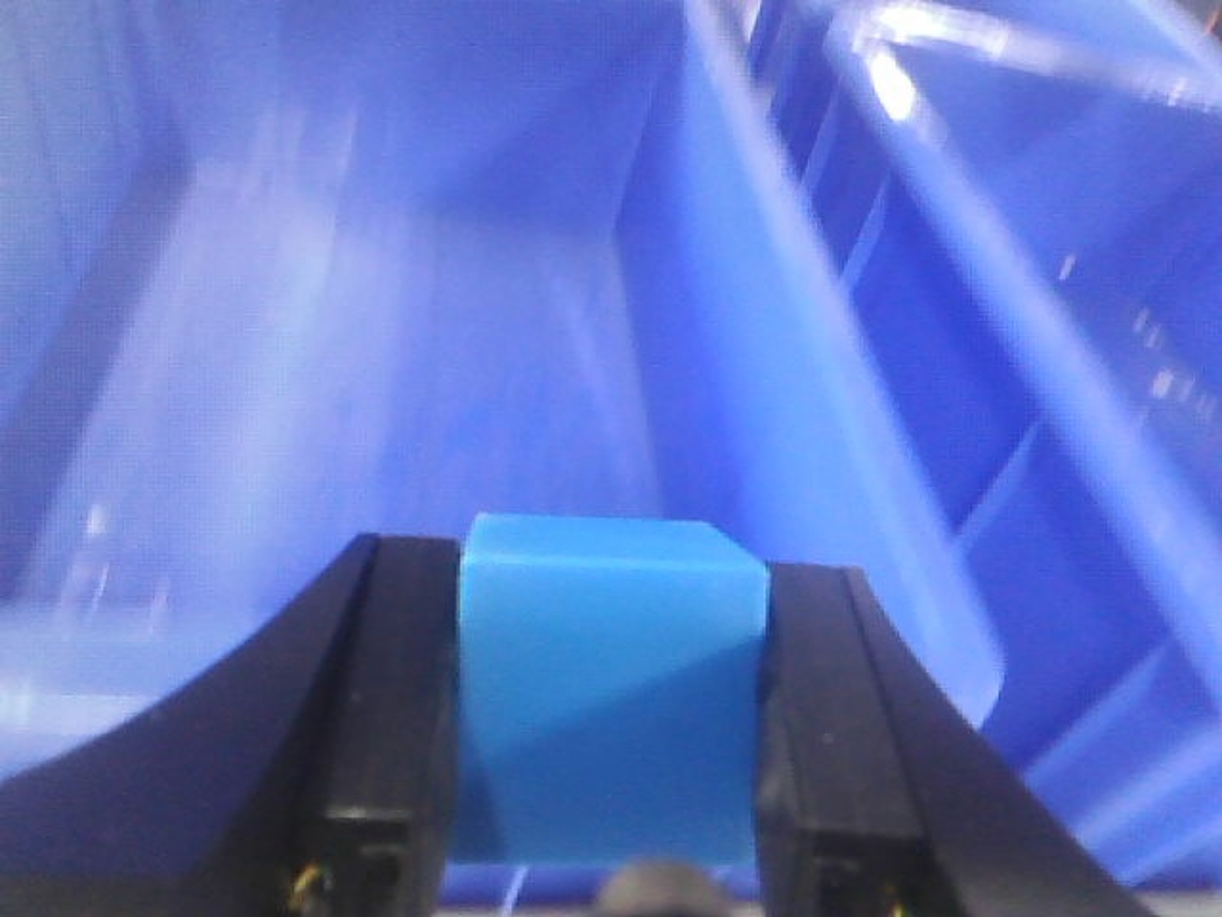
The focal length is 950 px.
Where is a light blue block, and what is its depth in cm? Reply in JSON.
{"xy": [613, 631], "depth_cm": 9.9}
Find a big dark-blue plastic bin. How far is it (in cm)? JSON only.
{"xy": [388, 266], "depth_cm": 58.1}
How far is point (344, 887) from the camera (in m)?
0.073
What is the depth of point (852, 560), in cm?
28.6
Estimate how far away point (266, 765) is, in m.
0.067
